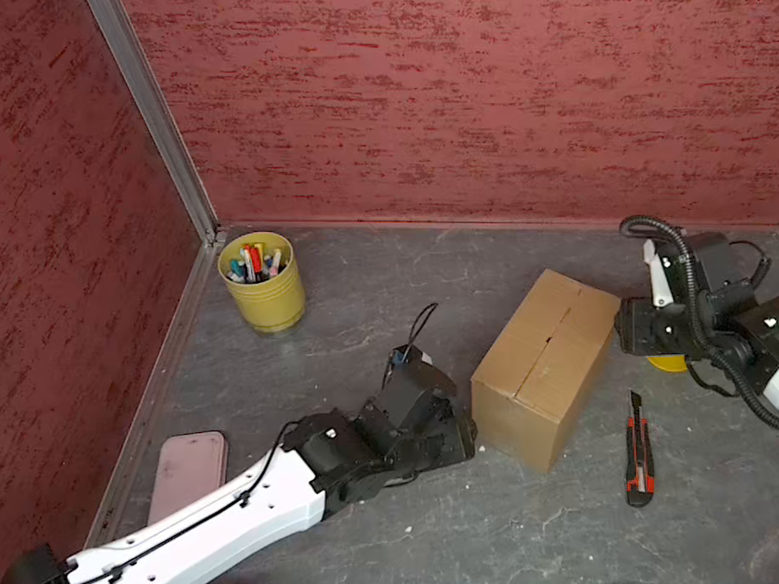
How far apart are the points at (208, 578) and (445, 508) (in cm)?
44.6
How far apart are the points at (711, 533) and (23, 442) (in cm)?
91.3
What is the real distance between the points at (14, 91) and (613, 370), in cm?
92.0
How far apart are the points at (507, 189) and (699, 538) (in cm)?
68.5
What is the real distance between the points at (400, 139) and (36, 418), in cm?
68.3
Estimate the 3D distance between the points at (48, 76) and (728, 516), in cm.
110.8
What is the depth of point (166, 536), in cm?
45.7
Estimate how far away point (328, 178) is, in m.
1.171
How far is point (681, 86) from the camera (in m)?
1.012
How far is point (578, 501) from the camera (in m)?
0.892
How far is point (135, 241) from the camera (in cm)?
101.8
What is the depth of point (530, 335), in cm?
87.8
